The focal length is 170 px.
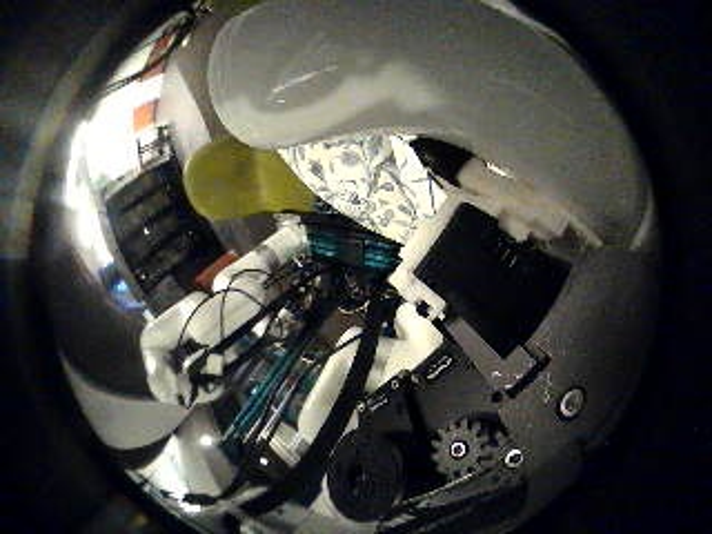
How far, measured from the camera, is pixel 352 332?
271 mm

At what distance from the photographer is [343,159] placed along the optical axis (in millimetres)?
302

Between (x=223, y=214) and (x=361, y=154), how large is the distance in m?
0.840

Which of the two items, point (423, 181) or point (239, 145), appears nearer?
point (423, 181)

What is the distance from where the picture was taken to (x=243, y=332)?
28.3 centimetres

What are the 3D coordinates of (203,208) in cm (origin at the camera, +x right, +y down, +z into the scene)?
(-74.8, -27.3, 64.8)

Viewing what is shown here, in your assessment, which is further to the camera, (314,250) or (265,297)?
(314,250)

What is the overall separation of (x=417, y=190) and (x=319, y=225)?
1.147 ft

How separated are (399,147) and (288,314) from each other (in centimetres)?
62.6

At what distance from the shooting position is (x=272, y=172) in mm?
863

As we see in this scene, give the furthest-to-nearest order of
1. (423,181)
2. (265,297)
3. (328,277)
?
(328,277), (265,297), (423,181)

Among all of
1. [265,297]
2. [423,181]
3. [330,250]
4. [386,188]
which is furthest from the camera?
[330,250]

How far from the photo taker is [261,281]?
1.376ft

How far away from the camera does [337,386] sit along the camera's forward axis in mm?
199

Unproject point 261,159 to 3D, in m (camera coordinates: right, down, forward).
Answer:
(-0.512, -0.578, 0.784)

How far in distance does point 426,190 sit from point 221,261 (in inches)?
119.07

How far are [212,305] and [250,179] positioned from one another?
0.798 m

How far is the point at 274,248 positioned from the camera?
499mm

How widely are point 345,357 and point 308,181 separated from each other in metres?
0.366

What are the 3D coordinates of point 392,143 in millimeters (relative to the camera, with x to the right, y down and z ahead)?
(59, -177, 217)

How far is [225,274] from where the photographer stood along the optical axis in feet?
1.260

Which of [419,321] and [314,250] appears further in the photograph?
[314,250]

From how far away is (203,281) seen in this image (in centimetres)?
194.2
